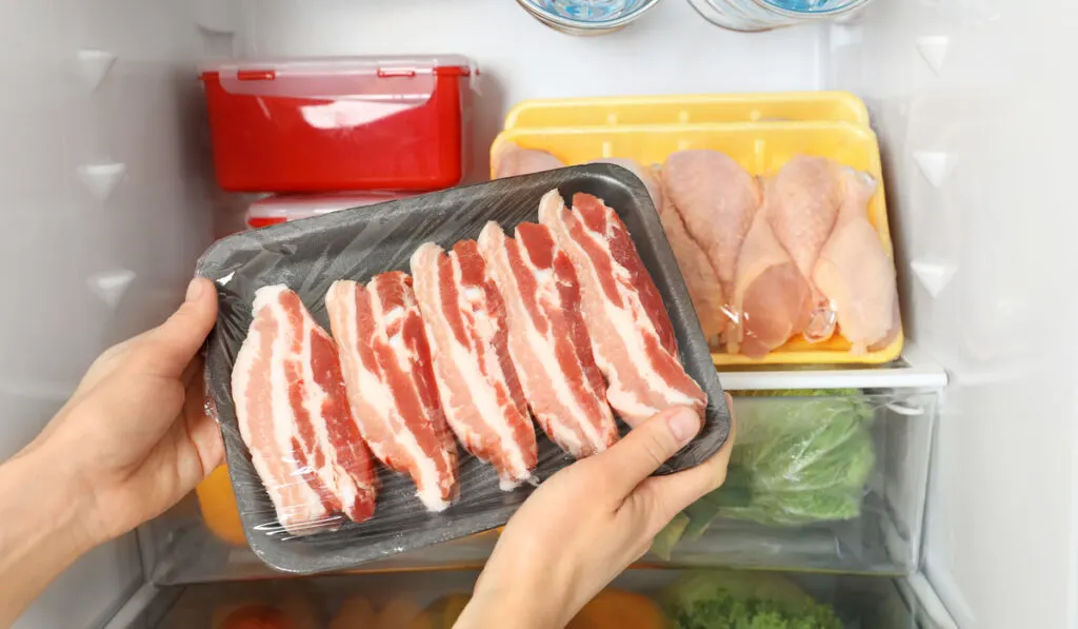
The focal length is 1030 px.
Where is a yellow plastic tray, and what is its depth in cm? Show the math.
Pixel: (756, 160)
Opposite edges: (503, 131), (892, 257)
Apparent span = √((892 − 503)² + (257 − 131)²) = 409 px
Physical span ≈ 27.8 cm
Depth = focal length × physical span / apparent span = 1030 × 27.8 / 409 = 70.0 cm
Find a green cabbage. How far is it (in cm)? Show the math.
Pixel: (789, 463)
Opposite edges: (653, 547), (872, 413)
Apparent span = √((872 − 653)² + (547 − 413)²) = 257 px
Physical span ≈ 16.1 cm
Depth = focal length × physical span / apparent span = 1030 × 16.1 / 257 = 64.5 cm
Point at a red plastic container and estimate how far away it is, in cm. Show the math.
Pixel: (340, 123)
Opposite edges: (211, 125), (468, 121)
Apparent span = √((468 − 211)² + (125 − 121)²) = 257 px
Physical span ≈ 17.8 cm
Depth = focal length × physical span / apparent span = 1030 × 17.8 / 257 = 71.3 cm
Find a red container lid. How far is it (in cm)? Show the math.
Pixel: (340, 77)
Opposite edges: (202, 79), (478, 73)
Apparent span = √((478 − 202)² + (79 − 73)²) = 276 px
Physical span ≈ 18.9 cm
Depth = focal length × physical span / apparent span = 1030 × 18.9 / 276 = 70.5 cm
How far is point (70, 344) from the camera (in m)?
0.598
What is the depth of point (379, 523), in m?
0.534
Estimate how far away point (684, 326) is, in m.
0.554
